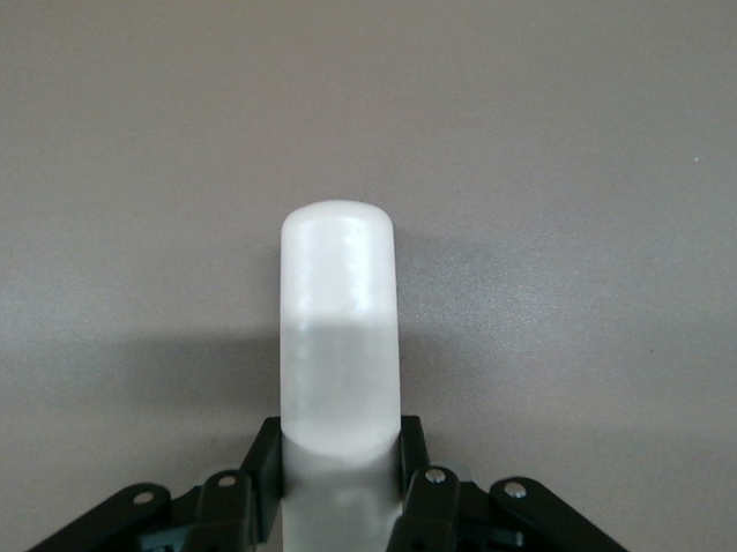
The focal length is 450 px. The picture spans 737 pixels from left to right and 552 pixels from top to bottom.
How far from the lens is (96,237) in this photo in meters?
0.20

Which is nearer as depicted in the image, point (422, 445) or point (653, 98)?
point (422, 445)

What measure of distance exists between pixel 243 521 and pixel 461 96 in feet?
0.60

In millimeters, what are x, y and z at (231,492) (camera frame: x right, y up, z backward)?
(-34, -54, -110)

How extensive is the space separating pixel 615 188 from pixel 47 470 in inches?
10.60

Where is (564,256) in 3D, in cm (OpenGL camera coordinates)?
(8.2, 0.8, -18.7)

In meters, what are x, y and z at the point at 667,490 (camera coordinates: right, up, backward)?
(0.118, -0.084, -0.173)

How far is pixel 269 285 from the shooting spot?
0.633ft

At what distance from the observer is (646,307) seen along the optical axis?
7.19 inches

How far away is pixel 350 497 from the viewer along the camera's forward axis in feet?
0.43

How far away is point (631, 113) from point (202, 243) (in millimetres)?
196

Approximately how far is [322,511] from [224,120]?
0.545 feet

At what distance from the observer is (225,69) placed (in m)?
0.21

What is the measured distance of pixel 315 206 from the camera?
147mm

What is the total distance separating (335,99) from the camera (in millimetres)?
202

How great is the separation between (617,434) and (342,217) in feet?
0.46

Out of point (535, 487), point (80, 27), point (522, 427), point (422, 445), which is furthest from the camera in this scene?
point (80, 27)

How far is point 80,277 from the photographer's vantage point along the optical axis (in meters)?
0.20

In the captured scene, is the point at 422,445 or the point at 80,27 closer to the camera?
the point at 422,445

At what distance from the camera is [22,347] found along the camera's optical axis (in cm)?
19.5

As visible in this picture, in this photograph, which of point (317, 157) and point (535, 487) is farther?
point (317, 157)

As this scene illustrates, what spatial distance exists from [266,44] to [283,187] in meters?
0.07

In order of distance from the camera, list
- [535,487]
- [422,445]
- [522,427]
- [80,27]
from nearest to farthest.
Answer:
[535,487], [422,445], [522,427], [80,27]
